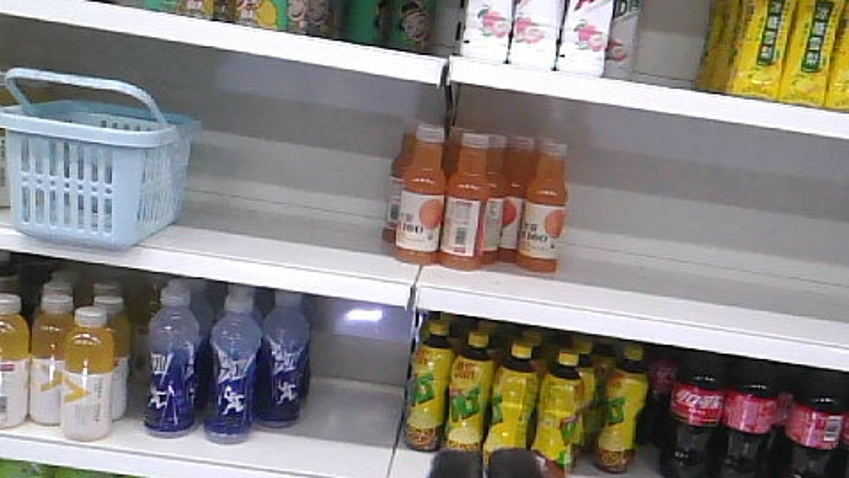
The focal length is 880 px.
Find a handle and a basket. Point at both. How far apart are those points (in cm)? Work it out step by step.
Handle: pixel (64, 79), depth ≈ 105.4 cm
Basket: pixel (95, 171), depth ≈ 108.9 cm
Gap in the image plane ≈ 10.6 cm
Depth gap = 108.9 - 105.4 = 3.5 cm
Distance = sqrt(gap in the image plane^2 + depth gap^2) = sqrt(10.6^2 + 3.5^2) = 11.2 cm
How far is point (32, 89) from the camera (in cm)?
125.0
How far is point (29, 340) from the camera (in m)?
1.229
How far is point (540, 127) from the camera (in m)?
1.452
